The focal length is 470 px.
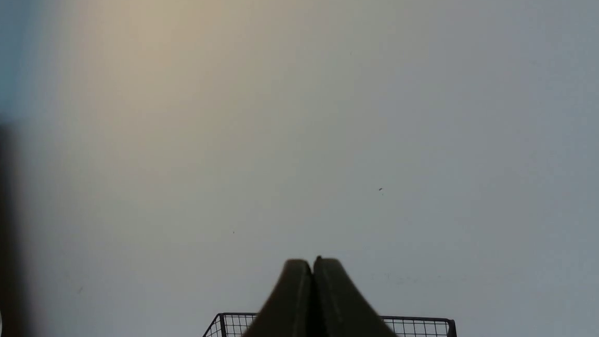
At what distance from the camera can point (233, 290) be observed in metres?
0.782

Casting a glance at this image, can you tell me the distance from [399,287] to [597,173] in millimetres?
277

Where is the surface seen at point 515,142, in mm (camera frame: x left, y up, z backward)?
(-257, 31, -564)

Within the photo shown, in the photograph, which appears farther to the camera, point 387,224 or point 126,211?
point 126,211

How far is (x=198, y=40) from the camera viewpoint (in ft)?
2.517

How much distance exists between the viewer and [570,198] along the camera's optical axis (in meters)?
0.543

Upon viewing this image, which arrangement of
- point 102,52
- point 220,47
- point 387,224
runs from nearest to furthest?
point 387,224
point 220,47
point 102,52

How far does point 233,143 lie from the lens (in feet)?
2.469

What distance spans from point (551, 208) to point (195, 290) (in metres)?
0.571

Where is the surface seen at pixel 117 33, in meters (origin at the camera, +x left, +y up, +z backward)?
(0.326, 0.243, -0.852)

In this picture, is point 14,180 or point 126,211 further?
point 14,180

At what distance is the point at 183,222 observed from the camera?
32.28 inches

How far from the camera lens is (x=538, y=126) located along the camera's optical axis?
21.72 inches

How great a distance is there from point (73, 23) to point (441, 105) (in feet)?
2.335

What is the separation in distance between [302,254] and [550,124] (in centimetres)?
37.6

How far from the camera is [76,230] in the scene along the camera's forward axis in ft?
3.153

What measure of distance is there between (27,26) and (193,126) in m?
0.477

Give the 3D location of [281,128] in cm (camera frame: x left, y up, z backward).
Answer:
(2.7, 6.1, -70.9)

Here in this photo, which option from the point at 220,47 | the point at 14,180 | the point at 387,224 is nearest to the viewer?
the point at 387,224

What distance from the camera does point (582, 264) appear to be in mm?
543

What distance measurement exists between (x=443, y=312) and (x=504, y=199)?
6.62 inches

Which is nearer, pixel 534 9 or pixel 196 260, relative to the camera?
pixel 534 9

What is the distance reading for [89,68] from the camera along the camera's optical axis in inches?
35.29
